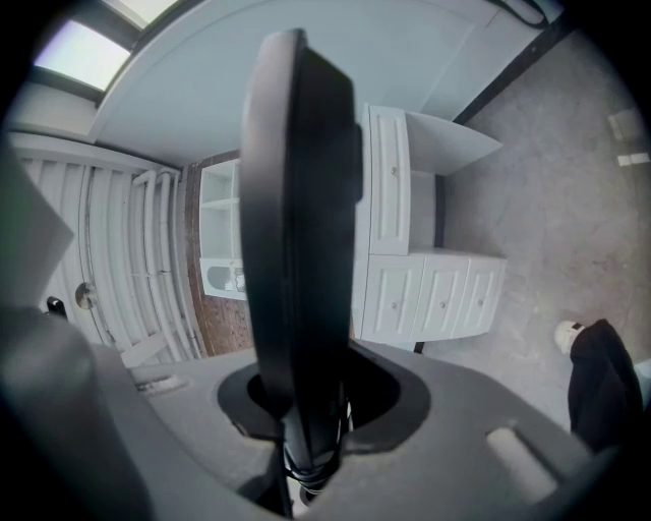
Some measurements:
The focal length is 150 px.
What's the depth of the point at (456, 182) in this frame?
about 859 millimetres

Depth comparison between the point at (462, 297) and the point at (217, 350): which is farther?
the point at (217, 350)

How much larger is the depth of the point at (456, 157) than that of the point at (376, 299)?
about 95 millimetres

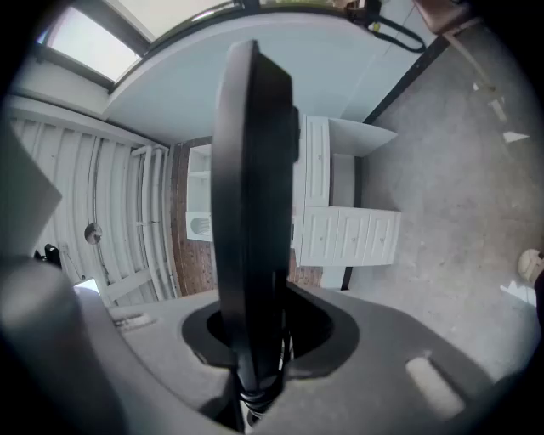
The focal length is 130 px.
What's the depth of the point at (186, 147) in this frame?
about 1534 millimetres

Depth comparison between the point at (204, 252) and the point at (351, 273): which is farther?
the point at (204, 252)

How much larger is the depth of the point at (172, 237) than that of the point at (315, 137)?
about 978 millimetres

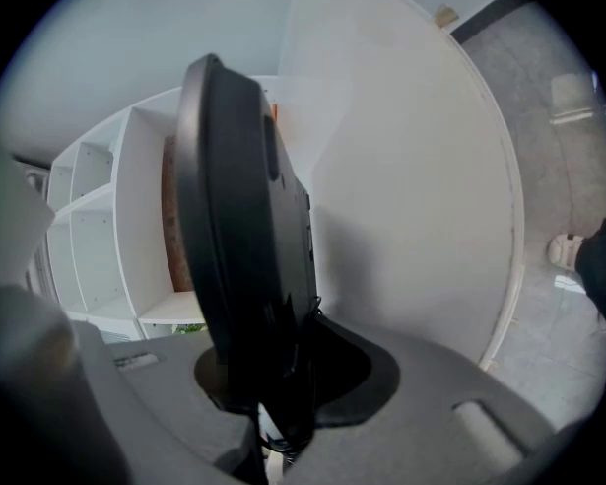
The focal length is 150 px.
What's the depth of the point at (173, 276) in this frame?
about 568 millimetres

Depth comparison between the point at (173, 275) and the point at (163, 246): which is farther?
the point at (173, 275)

